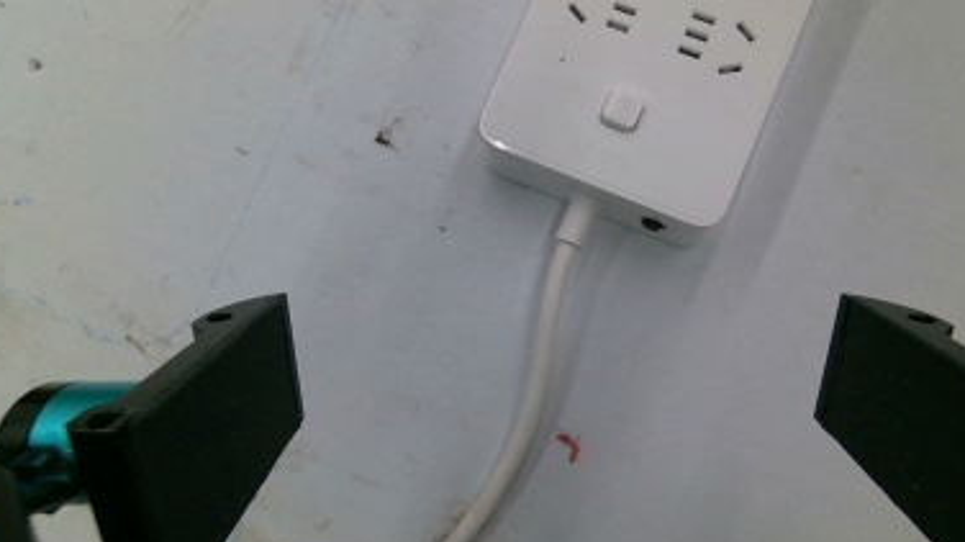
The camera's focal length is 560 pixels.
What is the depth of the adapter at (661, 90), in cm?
18.6
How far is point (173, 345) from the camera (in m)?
0.216
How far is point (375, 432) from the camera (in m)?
0.207
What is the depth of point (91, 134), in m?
0.227
